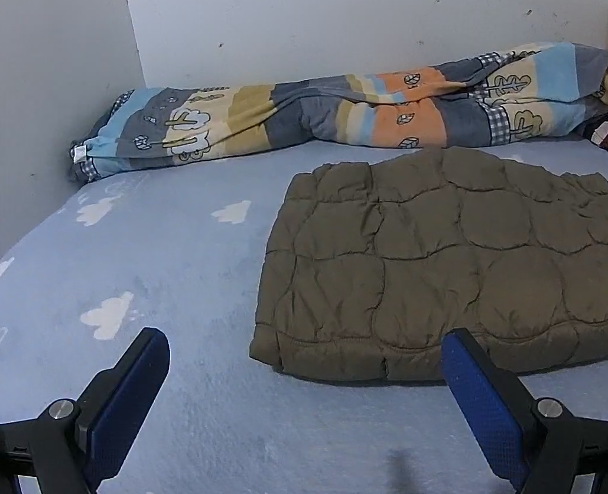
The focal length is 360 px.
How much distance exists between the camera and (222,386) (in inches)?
14.37

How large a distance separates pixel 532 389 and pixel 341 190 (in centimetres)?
32.8

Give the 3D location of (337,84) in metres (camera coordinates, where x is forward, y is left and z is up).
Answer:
(0.897, -0.089, 0.429)

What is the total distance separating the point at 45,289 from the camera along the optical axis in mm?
540

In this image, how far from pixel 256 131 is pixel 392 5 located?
70.1 cm

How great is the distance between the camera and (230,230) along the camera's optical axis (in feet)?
2.027

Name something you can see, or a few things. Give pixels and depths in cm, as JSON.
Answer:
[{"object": "light blue sheet", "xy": [201, 426], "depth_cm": 32.6}, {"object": "brown quilted jacket", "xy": [467, 266], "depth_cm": 33.3}]

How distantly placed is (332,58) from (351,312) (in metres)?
1.105

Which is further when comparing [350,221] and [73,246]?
[73,246]

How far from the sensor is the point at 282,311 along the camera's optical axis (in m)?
0.352

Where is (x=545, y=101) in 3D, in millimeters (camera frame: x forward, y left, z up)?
(709, -606, 357)

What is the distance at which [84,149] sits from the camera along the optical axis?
0.867m

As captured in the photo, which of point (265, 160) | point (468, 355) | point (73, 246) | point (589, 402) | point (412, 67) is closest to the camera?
point (468, 355)

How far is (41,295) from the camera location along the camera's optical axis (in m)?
0.528

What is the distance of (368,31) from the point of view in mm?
1091

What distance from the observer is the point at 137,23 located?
3.715 feet

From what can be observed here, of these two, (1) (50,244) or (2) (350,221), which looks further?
(1) (50,244)

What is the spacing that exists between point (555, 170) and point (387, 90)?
1.532 ft
